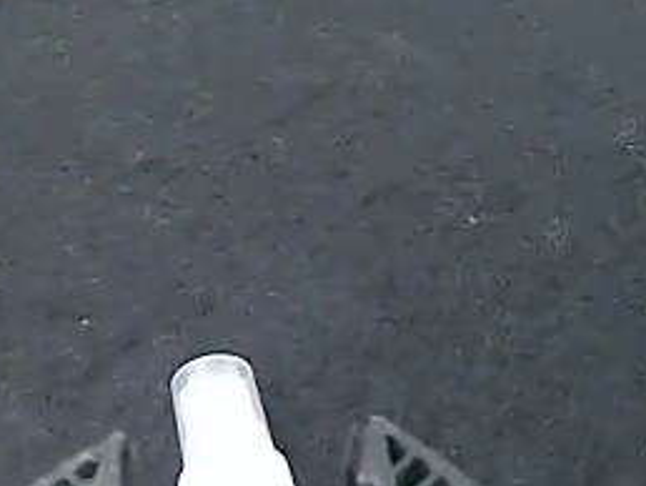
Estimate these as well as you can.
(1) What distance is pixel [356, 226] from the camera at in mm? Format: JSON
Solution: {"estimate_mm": 271}
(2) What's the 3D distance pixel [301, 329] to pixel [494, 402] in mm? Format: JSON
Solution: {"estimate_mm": 45}
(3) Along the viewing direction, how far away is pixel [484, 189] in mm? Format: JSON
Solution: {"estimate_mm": 276}
